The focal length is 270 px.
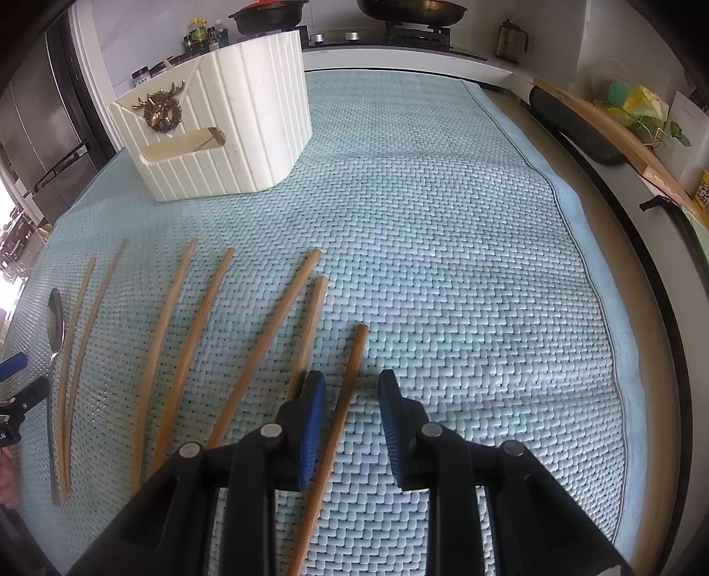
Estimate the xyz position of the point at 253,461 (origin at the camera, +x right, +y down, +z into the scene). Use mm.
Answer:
(-26, 41, 60)

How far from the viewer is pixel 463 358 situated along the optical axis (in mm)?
130

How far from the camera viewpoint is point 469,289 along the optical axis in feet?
0.493

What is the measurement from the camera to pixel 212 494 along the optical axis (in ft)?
0.177

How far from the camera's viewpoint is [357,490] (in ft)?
0.331

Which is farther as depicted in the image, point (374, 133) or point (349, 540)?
point (374, 133)

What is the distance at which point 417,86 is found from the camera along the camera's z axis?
13.91 inches

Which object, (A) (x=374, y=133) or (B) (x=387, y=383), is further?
(A) (x=374, y=133)

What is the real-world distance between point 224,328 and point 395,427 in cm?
10.9

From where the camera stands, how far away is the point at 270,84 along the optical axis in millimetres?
136

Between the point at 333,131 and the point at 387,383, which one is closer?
the point at 387,383

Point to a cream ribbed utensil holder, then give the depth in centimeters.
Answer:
(231, 129), 14.7 centimeters

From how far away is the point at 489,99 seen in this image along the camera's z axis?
34.0cm

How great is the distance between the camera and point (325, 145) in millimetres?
240

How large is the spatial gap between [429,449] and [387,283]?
0.102 metres

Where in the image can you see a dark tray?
(581, 129)

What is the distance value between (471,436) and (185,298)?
18.1cm

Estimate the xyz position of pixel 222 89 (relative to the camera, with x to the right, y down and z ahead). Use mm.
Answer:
(-82, -139, 119)

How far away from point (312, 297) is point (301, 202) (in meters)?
0.088
